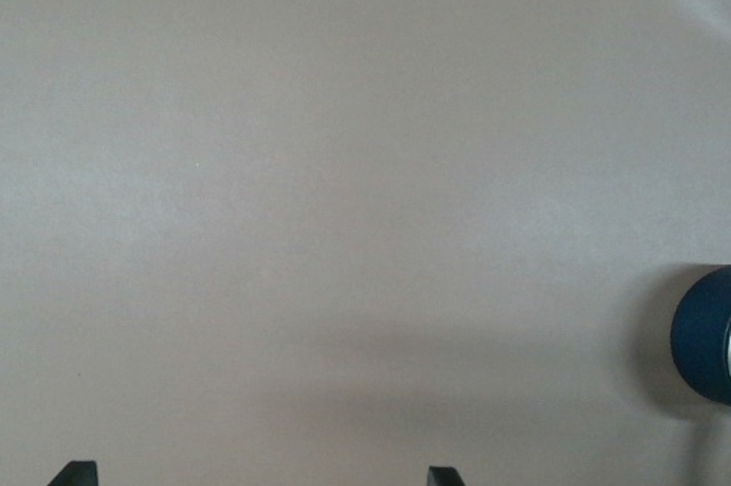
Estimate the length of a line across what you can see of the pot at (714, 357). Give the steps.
True size ≈ 14.1 cm
Edges: (712, 271), (712, 401)
Size in pixels = 401 - 271 = 130 px
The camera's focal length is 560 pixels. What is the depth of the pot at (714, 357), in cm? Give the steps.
Depth = focal length × true size / size in pixels = 560 × 14.1 / 130 = 60.7 cm
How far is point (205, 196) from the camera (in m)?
0.59
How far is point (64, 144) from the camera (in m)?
0.58
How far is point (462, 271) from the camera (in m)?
0.61
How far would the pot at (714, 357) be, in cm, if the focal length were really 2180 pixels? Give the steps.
Depth = focal length × true size / size in pixels = 2180 × 14.1 / 130 = 236.4 cm
